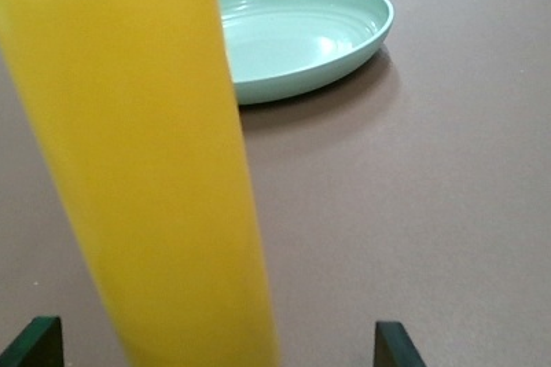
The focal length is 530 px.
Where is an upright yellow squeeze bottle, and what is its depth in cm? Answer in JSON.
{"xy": [139, 136], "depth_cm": 9.9}
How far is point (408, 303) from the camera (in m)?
0.185
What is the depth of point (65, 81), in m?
0.092
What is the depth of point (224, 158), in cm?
11.5
